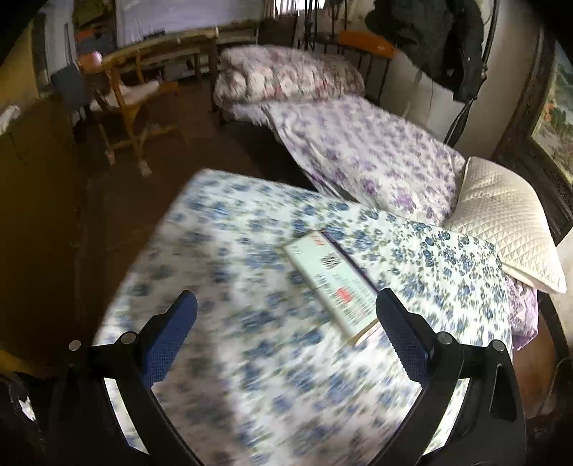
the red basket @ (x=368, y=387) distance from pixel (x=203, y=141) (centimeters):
Can't see any red basket
pixel (x=281, y=281) depth from viewpoint (centimeters):
20
